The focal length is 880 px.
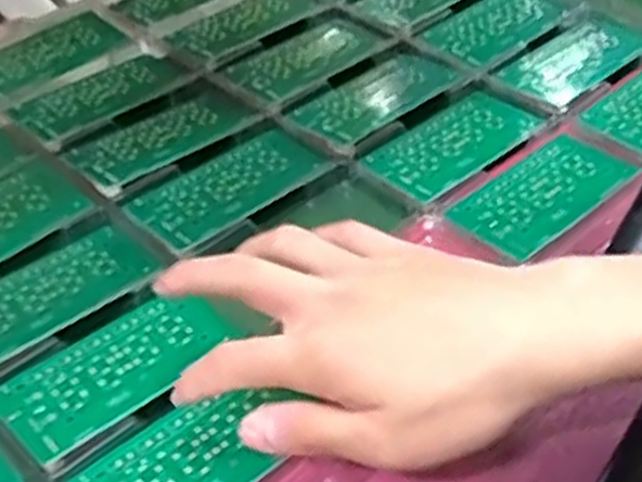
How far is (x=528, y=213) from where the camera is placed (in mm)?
474

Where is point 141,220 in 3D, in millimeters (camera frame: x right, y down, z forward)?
(-97, -10, 509)

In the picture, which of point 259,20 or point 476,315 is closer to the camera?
point 476,315

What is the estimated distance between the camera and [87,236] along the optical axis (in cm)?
50.7

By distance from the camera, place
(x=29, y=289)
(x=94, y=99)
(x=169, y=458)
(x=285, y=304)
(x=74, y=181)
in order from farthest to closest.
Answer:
(x=94, y=99) > (x=74, y=181) > (x=29, y=289) > (x=169, y=458) > (x=285, y=304)

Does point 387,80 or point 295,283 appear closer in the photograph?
point 295,283

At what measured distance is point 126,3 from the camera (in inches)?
26.99

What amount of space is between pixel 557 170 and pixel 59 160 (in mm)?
294

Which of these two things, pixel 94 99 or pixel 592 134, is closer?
pixel 592 134

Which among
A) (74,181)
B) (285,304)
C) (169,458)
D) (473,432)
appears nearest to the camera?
(473,432)

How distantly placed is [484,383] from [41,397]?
0.22 meters

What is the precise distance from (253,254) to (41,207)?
20.8 centimetres

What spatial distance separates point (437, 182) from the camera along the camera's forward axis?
19.60 inches

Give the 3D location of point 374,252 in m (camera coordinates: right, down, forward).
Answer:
(0.023, 0.005, 0.367)

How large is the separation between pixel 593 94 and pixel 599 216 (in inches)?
4.68

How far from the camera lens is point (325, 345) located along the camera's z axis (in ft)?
1.08

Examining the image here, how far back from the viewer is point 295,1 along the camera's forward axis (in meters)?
0.67

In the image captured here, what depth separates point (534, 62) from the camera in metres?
0.58

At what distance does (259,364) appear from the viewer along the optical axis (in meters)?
0.34

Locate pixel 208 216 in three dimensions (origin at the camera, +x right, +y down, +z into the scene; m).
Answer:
(-0.060, -0.013, 0.506)

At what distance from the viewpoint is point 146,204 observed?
1.697 feet

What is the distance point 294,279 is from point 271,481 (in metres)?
0.10

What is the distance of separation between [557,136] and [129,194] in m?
0.25
